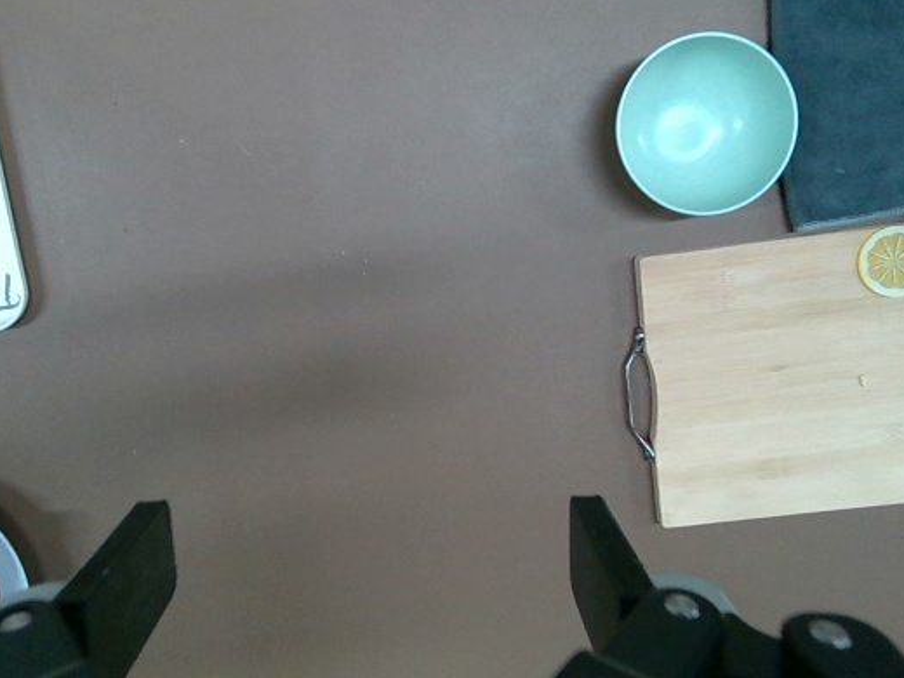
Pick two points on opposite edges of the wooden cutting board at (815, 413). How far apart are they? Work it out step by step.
Physical size ≈ 23.7 cm
Edge pixels: (797, 236), (826, 510)
Size in pixels = √((826 − 797)² + (510 − 236)²) = 276 px
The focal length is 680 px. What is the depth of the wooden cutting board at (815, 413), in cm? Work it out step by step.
Distance from the camera = focal length × physical size / size in pixels = 680 × 23.7 / 276 = 58.4 cm
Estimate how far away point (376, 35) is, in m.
0.545
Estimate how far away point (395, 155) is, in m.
0.556
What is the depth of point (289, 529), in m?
0.598
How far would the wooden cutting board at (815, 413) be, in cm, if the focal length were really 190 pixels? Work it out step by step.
Distance from the camera = focal length × physical size / size in pixels = 190 × 23.7 / 276 = 16.3 cm
